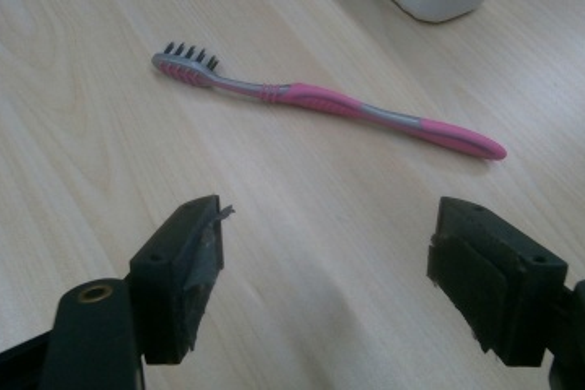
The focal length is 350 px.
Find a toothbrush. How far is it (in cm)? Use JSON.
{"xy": [316, 98], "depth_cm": 17.9}
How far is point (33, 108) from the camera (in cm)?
16.4
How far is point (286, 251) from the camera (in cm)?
15.2
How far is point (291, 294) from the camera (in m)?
0.145
